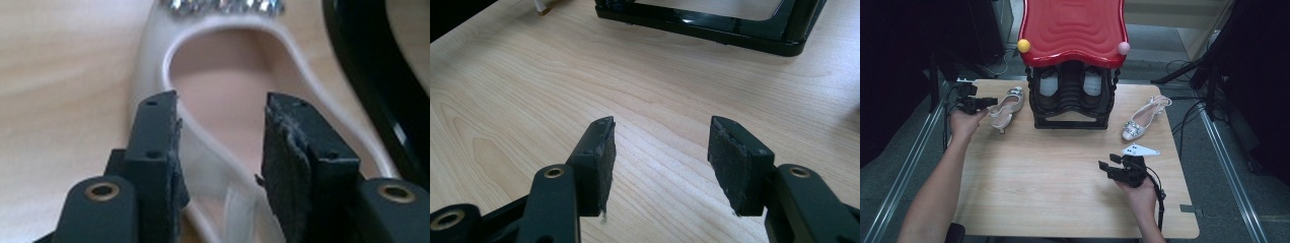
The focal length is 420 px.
For this image, determine the depth of the shoe at (225, 68). (Unit: m)
Answer: approx. 0.224 m
closest to cam between the spot at pixel (131, 215) and the spot at pixel (83, 113)?
Answer: the spot at pixel (131, 215)
please estimate depth for the spot at pixel (250, 102)
(Unit: m)
Answer: approx. 0.222 m
Quick one: the spot at pixel (40, 96) or the spot at pixel (255, 100), which is farther out from the camera?
Answer: the spot at pixel (255, 100)
Estimate the distance from the camera to the spot at pixel (191, 27). (Unit: m)
Answer: approx. 0.200 m
Measure the shoe at (225, 68) to the spot at pixel (40, 96), straight line. (Unit: m)
Answer: approx. 0.095 m
